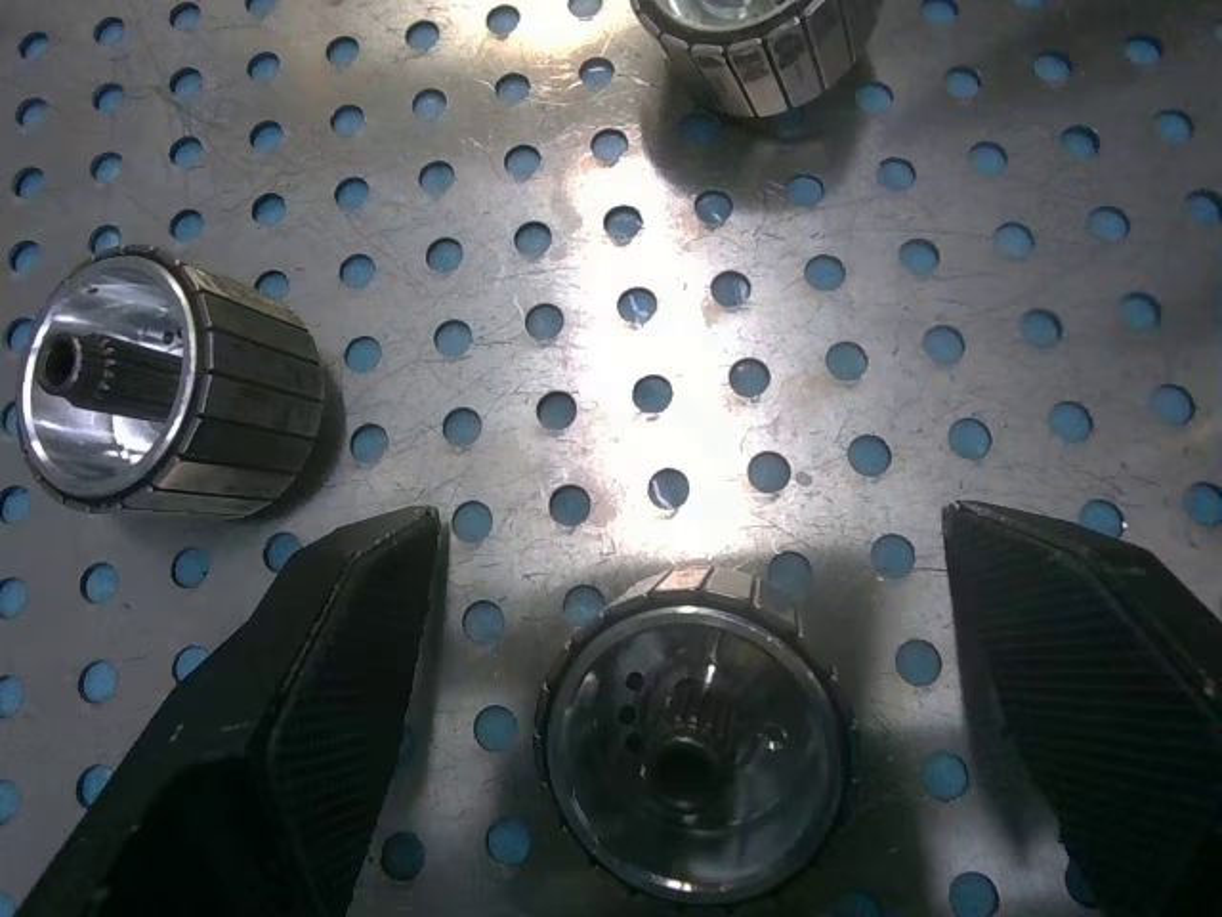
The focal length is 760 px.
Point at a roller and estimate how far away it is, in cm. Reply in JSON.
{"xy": [692, 734], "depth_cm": 8.2}
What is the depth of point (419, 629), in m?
0.091
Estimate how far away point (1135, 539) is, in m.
0.099
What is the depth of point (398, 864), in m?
0.100
